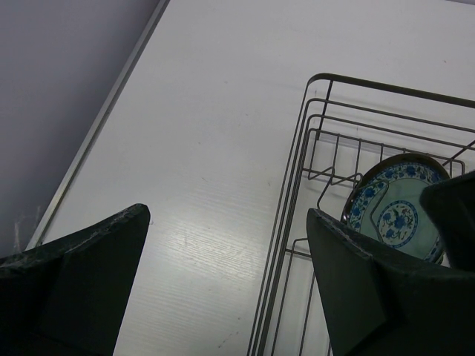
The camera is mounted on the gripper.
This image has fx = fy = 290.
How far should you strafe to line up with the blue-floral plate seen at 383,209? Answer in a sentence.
Measured left/right from the fingertips, the blue-floral plate seen at 383,209 sits 17.0 cm to the right.
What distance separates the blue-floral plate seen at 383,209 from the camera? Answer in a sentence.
The blue-floral plate seen at 383,209 has a depth from the camera of 32.8 cm.
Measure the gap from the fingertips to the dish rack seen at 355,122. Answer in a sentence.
Measured from the fingertips, the dish rack seen at 355,122 is 34.3 cm away.
